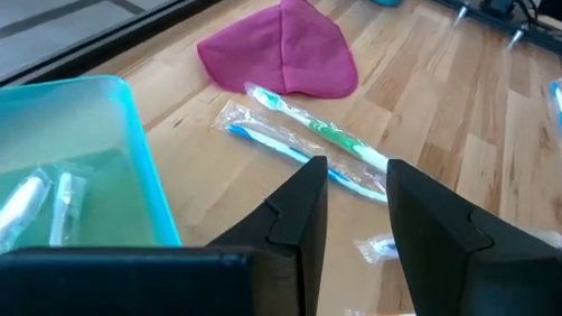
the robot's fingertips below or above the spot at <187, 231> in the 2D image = Above.
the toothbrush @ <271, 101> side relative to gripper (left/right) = Left.
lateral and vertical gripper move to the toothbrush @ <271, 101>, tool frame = 64 millimetres left and 53 millimetres down.
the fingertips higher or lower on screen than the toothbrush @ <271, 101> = Lower.
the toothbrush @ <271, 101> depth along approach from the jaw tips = 247 millimetres.
